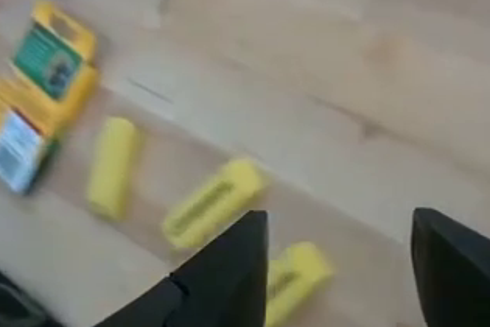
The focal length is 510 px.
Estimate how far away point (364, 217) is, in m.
0.246
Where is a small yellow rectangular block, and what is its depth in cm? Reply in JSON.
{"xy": [301, 270], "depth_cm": 24.4}
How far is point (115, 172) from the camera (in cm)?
29.4
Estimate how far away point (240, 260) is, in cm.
8.1
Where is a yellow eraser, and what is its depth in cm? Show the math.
Location: (198, 217)
Edges: (169, 242), (258, 168)
Apparent size = √((258 − 169)² + (242 − 168)²) = 116 px
Physical size ≈ 6.2 cm
Distance = focal length × physical size / apparent size = 510 × 6.2 / 116 = 27.3 cm
